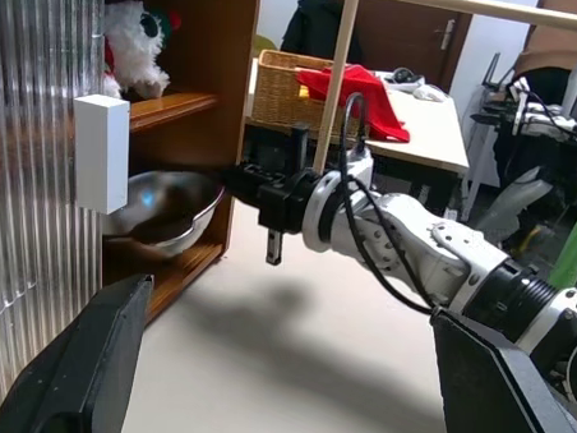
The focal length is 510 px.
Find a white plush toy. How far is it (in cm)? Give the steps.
Pixel: (138, 33)
Edges: (140, 95), (141, 3)
Apparent span = √((141 − 140)² + (95 − 3)²) = 92 px
Actual span ≈ 6.2 cm
Depth = focal length × actual span / apparent span = 510 × 6.2 / 92 = 34.4 cm
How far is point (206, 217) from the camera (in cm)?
44.7
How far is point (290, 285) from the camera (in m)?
0.521
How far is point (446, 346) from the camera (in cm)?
10.3
